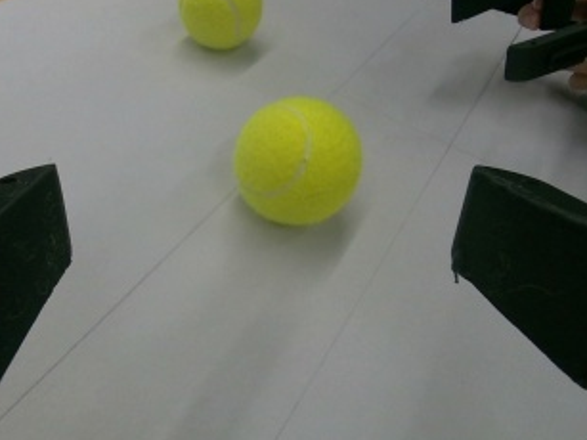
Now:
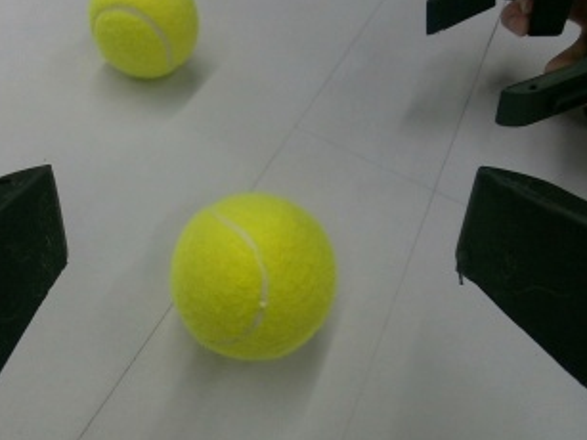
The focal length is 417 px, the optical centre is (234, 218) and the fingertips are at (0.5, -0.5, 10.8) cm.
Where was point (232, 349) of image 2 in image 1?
[278, 198]
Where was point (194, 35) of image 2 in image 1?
[258, 15]
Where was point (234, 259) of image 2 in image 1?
[287, 125]
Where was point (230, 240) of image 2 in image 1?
[285, 113]
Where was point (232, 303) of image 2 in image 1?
[283, 154]
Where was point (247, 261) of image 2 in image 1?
[297, 126]
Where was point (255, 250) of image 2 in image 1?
[303, 120]
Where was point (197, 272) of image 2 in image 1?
[259, 136]
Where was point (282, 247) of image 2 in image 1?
[323, 120]
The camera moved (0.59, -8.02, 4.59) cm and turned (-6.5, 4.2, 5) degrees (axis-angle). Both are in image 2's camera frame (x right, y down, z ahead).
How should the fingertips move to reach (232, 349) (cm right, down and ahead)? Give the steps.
Match in image 1: (278, 198)
Lens distortion: small
Corrected for the turn = (278, 198) rotated by (6.5, -4.2, -5) degrees = (244, 148)
Disparity in y = 148 − 349 = -201 px
Pixels from centre = 148 − 218 = -70 px
Depth = (focal length × move down − pixels from centre × move ahead) ÷ disparity = (417 × (-8.02) − (-70) × 4.59) ÷ (-201) = (-3344.34 − (-321.3)) ÷ (-201) = -3023.04 ÷ (-201) = 15.0 cm
Right of the camera = (x − centre x) × depth ÷ focal length = (232 − 234) × 15.0 ÷ 417 = -0.1 cm
Down from the camera = (y − centre y) × depth ÷ focal length = (349 − 218) × 15.0 ÷ 417 = 4.7 cm
From the fingertips = (right, down, depth) − fingertips = (-0.1, 4.7, 15.0) − (0.5, -0.5, 10.8) = (-0.6, 5.2, 4.2) cm
Would the fingertips close on that exact spot? no
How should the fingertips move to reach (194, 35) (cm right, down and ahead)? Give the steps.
Match in image 1: (258, 15)
Lens distortion: small
Corrected for the turn = (258, 15) rotated by (6.5, -4.2, -5) degrees = (207, -47)
Disparity in y = -47 − 35 = -82 px
Pixels from centre = -47 − 218 = -265 px
Depth = (focal length × move down − pixels from centre × move ahead) ÷ disparity = (417 × (-8.02) − (-265) × 4.59) ÷ (-82) = (-3344.34 − (-1216.35)) ÷ (-82) = -2127.99 ÷ (-82) = 26.0 cm
Right of the camera = (x − centre x) × depth ÷ focal length = (194 − 234) × 26.0 ÷ 417 = -2.5 cm
Down from the camera = (y − centre y) × depth ÷ focal length = (35 − 218) × 26.0 ÷ 417 = -11.4 cm
From the fingertips = (right, down, depth) − fingertips = (-2.5, -11.4, 26.0) − (0.5, -0.5, 10.8) = (-3.0, -10.9, 15.2) cm
Would the fingertips close on that exact spot? no
